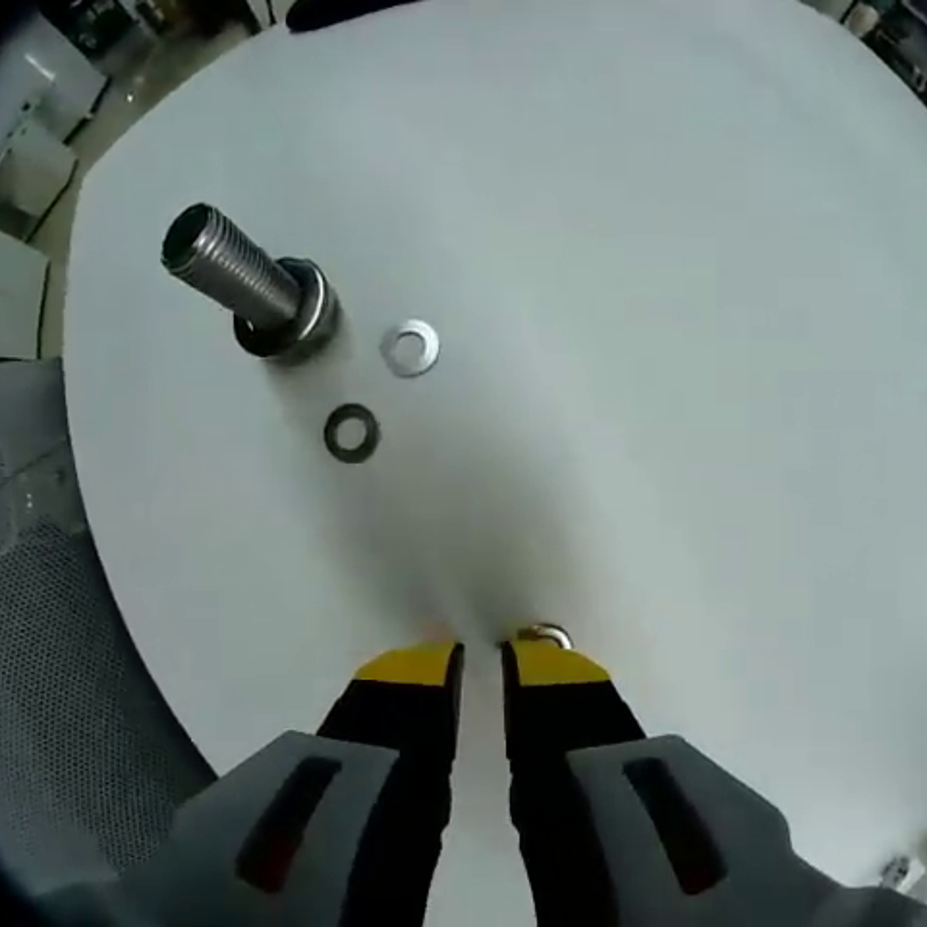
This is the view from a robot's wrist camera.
the silver washer located at (414, 329) observed depth - 12.8 cm
width (the silver washer located at (414, 329)) - 1.9 cm
